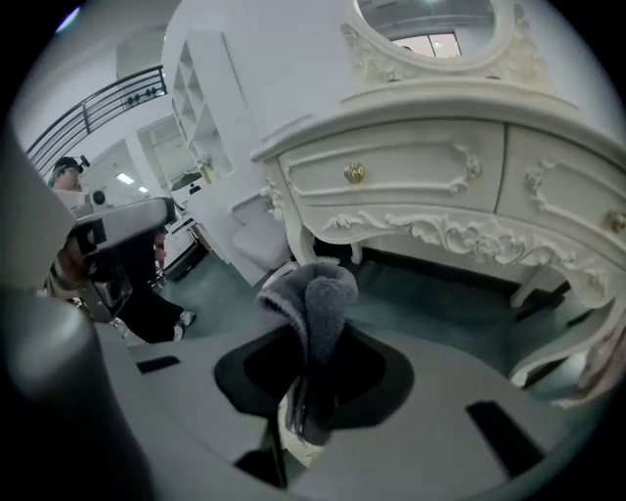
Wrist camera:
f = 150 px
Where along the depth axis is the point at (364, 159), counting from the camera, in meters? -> about 0.190 meters
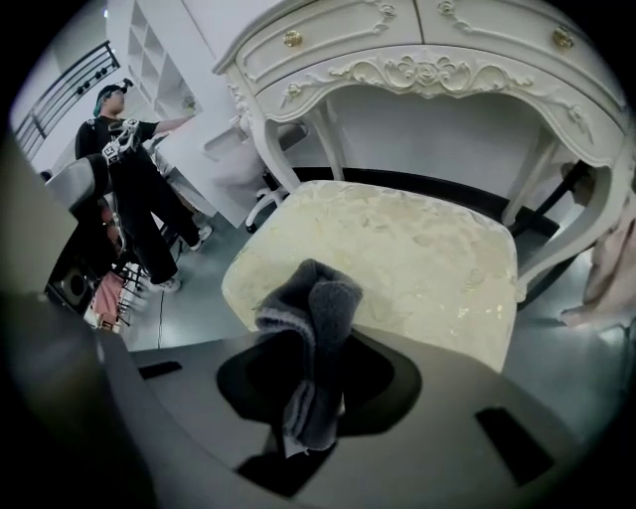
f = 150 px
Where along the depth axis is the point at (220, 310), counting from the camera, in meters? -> about 0.727 meters
